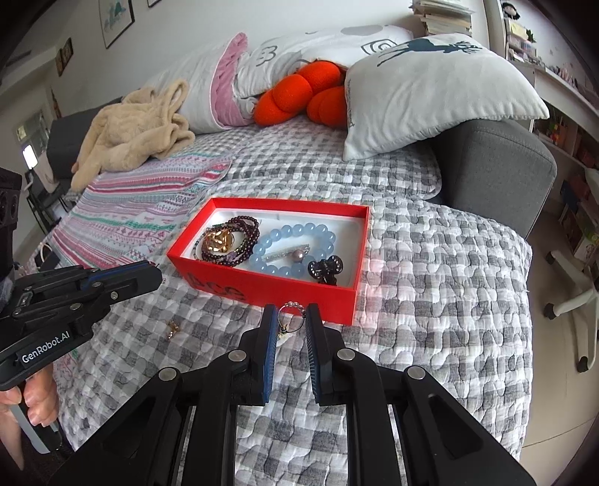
the camera and the spot at pixel <432, 330> less than 0.3 meters apart? Yes.
Does the spot at pixel <327, 104> lie farther from the camera than the spot at pixel <363, 148>? Yes.
Which object has the greater depth, the spot at pixel <298, 204> or the spot at pixel <238, 171>? Looks like the spot at pixel <238, 171>.
Camera distance of the spot at pixel <214, 300>? Roughly 0.230 meters from the viewpoint.
The spot at pixel <215, 368> — depth? Estimated at 0.068 meters.
The spot at pixel <214, 300> is how far from the spot at pixel <363, 148>? Looks like 0.358 meters.
